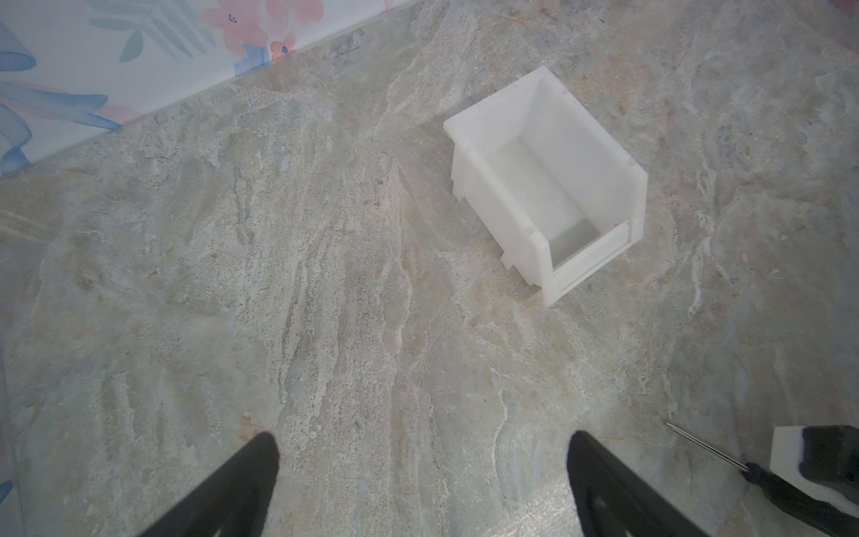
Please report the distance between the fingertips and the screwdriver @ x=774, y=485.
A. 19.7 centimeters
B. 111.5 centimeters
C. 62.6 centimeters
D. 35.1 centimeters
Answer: D
